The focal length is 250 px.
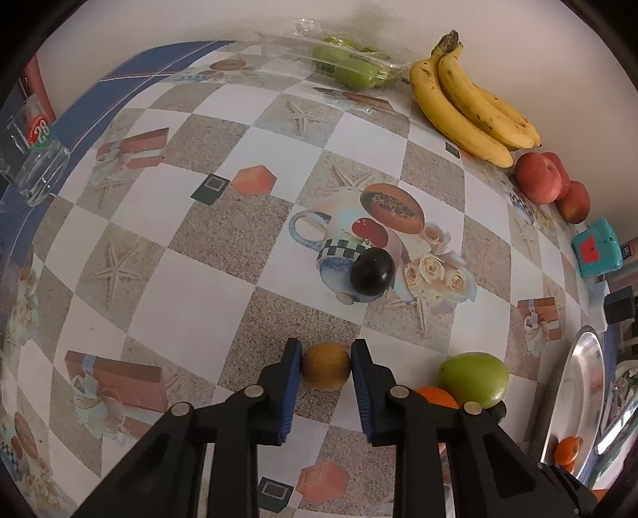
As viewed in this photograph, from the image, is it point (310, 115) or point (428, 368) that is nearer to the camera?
point (428, 368)

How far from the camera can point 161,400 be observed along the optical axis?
0.348ft

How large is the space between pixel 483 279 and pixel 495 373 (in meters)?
0.088

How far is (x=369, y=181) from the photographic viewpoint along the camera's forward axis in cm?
17.7

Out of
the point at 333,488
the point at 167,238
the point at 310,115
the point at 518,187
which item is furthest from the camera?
the point at 518,187

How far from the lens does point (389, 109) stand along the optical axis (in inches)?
8.74

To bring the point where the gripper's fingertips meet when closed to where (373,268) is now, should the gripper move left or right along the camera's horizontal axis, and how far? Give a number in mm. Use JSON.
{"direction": "right", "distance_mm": 27}

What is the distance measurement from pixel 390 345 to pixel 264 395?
0.297ft

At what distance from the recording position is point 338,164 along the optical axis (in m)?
0.176

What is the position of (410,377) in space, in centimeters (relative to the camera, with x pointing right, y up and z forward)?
(5.5, -6.1, 13.9)

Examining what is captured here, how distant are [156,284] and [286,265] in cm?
8.5

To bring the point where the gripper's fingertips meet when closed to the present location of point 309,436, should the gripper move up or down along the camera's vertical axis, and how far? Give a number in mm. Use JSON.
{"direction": "down", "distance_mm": 53}

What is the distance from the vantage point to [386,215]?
0.170 meters

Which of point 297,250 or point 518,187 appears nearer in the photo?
point 297,250

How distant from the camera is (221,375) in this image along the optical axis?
0.119m

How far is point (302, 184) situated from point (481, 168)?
0.703 feet

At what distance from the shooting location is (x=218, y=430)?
0.058 m

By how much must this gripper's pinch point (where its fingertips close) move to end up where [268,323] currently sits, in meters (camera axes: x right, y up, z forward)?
(-0.030, 0.011, 0.003)

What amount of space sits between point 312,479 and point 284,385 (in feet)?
0.266

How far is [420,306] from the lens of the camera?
6.07 inches

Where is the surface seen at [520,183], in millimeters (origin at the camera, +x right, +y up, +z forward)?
(267, 131, 232)

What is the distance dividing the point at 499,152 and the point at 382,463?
328 mm

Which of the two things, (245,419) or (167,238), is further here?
(167,238)

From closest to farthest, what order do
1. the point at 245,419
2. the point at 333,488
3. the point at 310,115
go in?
the point at 245,419 < the point at 333,488 < the point at 310,115

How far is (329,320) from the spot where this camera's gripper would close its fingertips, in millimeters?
16

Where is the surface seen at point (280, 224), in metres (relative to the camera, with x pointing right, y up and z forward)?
(-0.027, 0.036, 0.153)

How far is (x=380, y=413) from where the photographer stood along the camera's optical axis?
0.236ft
